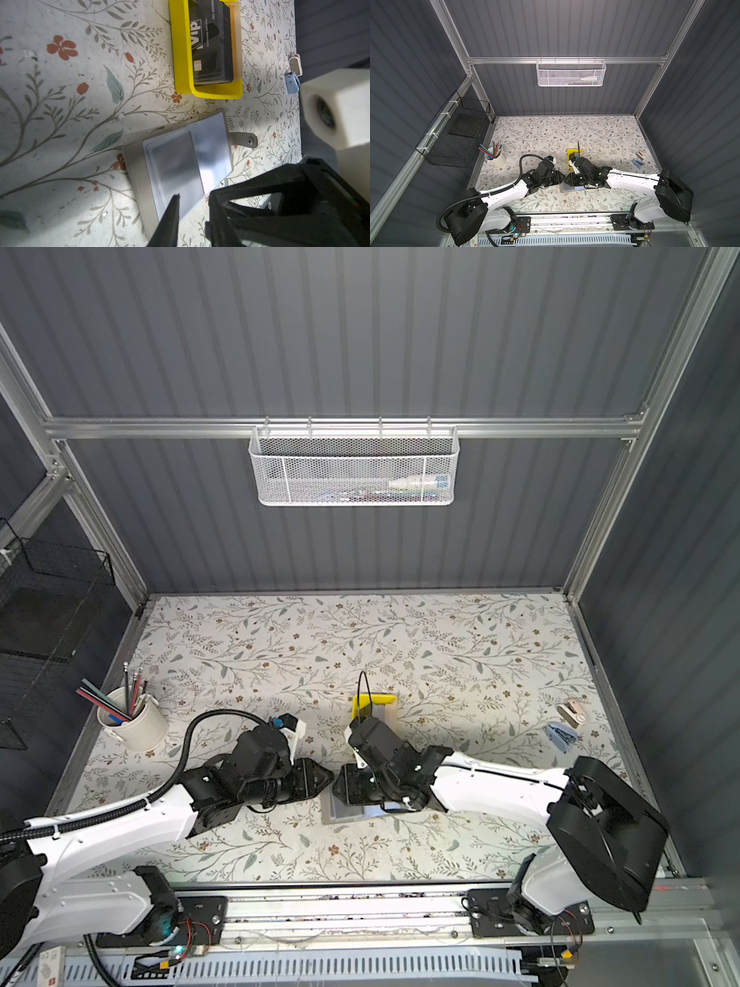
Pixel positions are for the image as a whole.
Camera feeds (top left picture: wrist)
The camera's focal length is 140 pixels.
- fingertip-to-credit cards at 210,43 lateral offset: 2cm right.
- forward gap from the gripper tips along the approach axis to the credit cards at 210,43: 12cm.
